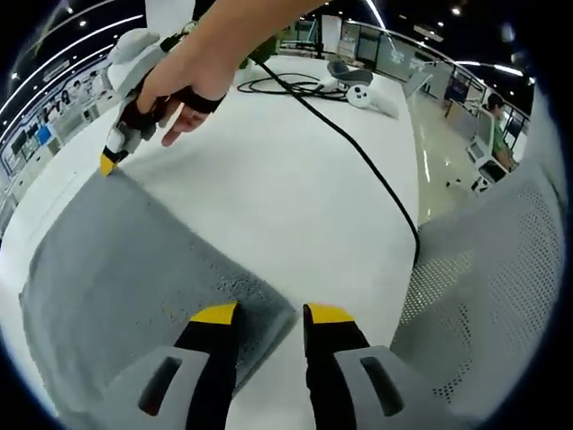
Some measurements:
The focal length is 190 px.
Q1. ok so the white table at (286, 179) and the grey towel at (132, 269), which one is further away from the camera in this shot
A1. the white table

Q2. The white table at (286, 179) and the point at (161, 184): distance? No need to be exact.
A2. Roughly 6 in in a straight line.

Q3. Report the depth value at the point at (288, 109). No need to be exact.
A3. Somewhere near 13 in.

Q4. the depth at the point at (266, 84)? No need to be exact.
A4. It's roughly 18 in from the lens.

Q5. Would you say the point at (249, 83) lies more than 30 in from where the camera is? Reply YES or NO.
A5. NO

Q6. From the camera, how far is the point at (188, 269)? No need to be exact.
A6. 5 in, roughly.

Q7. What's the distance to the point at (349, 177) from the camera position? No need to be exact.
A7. 9 in from the camera.

